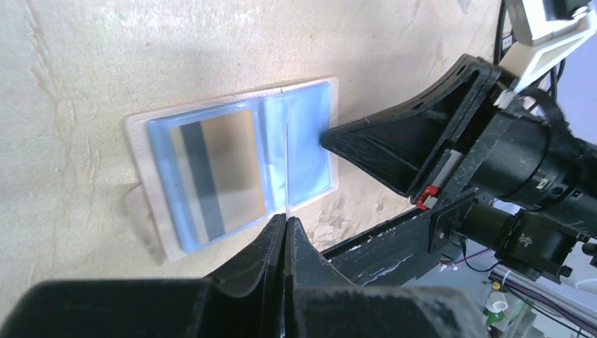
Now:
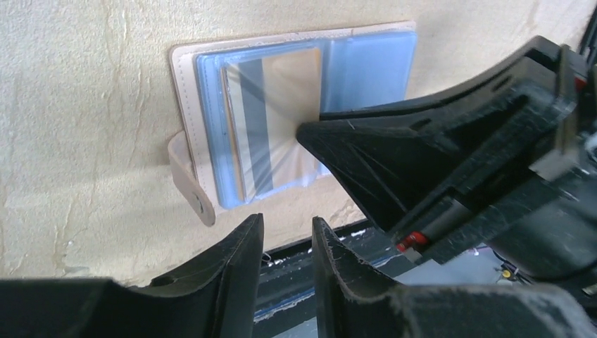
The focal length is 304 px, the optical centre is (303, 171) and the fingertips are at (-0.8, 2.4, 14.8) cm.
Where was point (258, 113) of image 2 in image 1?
[202, 165]
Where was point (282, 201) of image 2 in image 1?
[240, 242]
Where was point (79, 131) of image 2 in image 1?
[37, 202]
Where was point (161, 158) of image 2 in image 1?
[117, 216]
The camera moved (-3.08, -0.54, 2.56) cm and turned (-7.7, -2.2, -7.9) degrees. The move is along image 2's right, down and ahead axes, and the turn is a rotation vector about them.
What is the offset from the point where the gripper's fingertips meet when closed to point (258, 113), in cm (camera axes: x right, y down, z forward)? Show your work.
Match in image 1: (202, 165)
Lens distortion: small
Without the rotation = (202, 165) rotated by (7.7, 2.2, 7.9) degrees = (218, 111)
Shift in x = 218 − 258 = -40 px
Pixels from centre = 218 − 303 = -85 px
Depth = (focal length × move right − pixels from centre × move ahead) / shift = (304 × (-3.08) − (-85) × 2.56) / (-40) = (-936.32 − (-217.6)) / (-40) = -718.72 / (-40) = 18.0 cm
Right of the camera = (x − centre x) × depth / focal length = (258 − 303) × 18.0 / 304 = -2.7 cm
Down from the camera = (y − centre y) × depth / focal length = (113 − 171) × 18.0 / 304 = -3.4 cm
From the fingertips = (right, down, depth) − fingertips = (-2.7, -3.4, 18.0) − (-0.8, 2.4, 14.8) = (-1.9, -5.8, 3.2) cm
Between the fingers? no
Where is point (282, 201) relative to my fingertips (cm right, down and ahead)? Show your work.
Match in image 1: (240, 242)
Lens distortion: small
Without the rotation = (240, 242) rotated by (7.7, 2.2, 7.9) degrees = (247, 192)
Shift in x = 247 − 282 = -35 px
Pixels from centre = 247 − 303 = -56 px
Depth = (focal length × move right − pixels from centre × move ahead) / shift = (304 × (-3.08) − (-56) × 2.56) / (-35) = (-936.32 − (-143.36)) / (-35) = -792.96 / (-35) = 22.7 cm
Right of the camera = (x − centre x) × depth / focal length = (282 − 303) × 22.7 / 304 = -1.6 cm
Down from the camera = (y − centre y) × depth / focal length = (201 − 171) × 22.7 / 304 = 2.2 cm
From the fingertips = (right, down, depth) − fingertips = (-1.6, 2.2, 22.7) − (-0.8, 2.4, 14.8) = (-0.8, -0.2, 7.9) cm
Between the fingers? no
